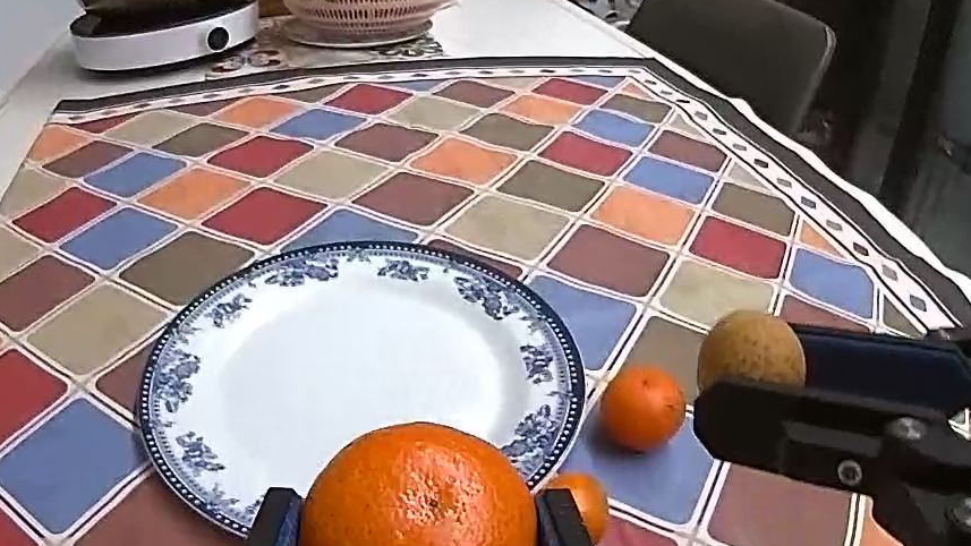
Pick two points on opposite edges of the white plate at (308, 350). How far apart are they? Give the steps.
True span ≈ 22.1 cm
Opposite edges: (139, 414), (572, 340)
Span in the image = √((572 - 139)² + (414 - 340)²) = 439 px
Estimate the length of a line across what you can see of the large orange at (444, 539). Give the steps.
True span ≈ 3.7 cm
Opposite edges: (299, 539), (535, 539)
Span in the image = 535 - 299 = 236 px
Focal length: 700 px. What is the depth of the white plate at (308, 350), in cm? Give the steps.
Distance from the camera = focal length · true span / span in the image = 700 · 22.1 / 439 = 35.2 cm
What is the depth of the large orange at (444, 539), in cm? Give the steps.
Distance from the camera = focal length · true span / span in the image = 700 · 3.7 / 236 = 11.0 cm
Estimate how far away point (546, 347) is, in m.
0.356
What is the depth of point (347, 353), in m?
0.366
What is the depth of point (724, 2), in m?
0.808
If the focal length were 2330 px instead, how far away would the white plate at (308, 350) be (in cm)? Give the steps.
Distance from the camera = focal length · true span / span in the image = 2330 · 22.1 / 439 = 117.3 cm
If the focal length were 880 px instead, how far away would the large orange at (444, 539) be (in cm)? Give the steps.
Distance from the camera = focal length · true span / span in the image = 880 · 3.7 / 236 = 13.8 cm
